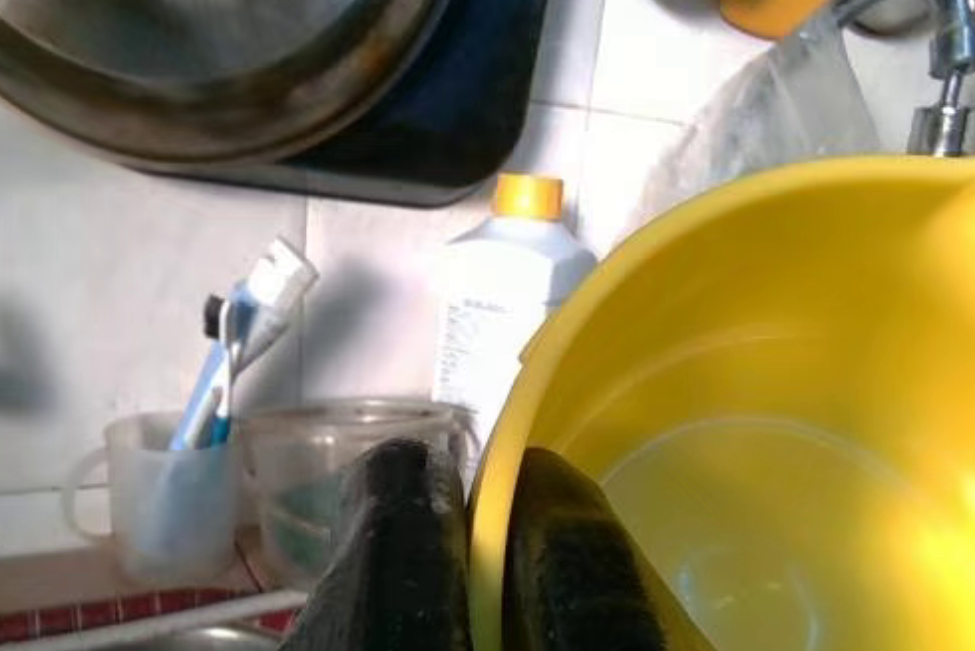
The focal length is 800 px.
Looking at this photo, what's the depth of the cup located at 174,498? 41.6 centimeters
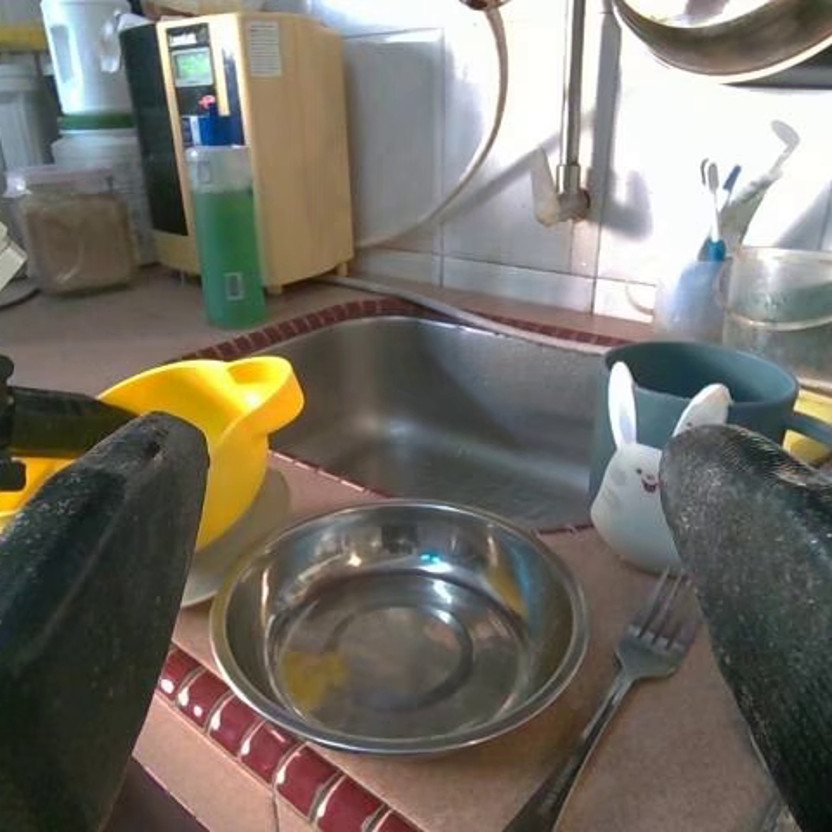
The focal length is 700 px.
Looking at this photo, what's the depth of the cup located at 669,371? 35.8 centimeters
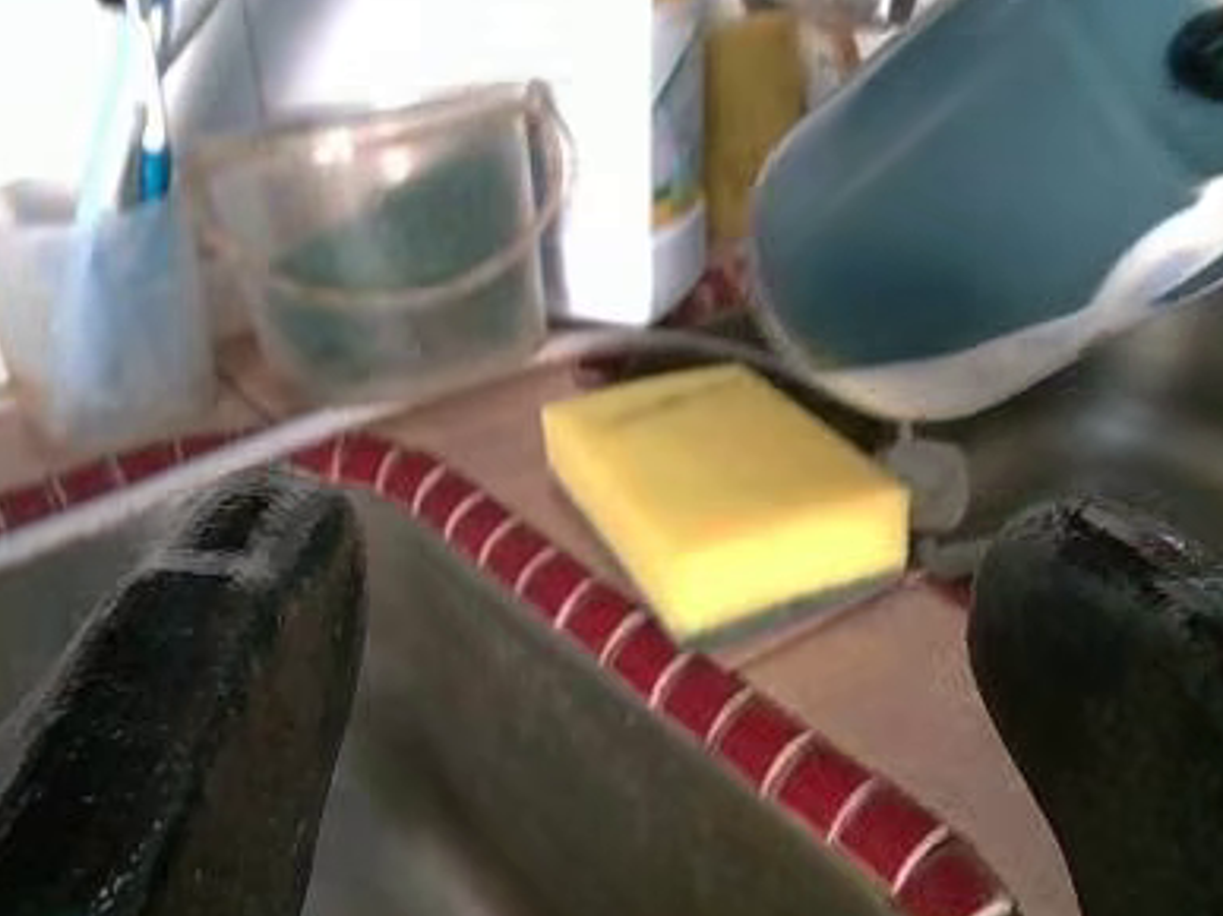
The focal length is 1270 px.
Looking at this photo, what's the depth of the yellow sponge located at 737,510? 32.6 centimeters
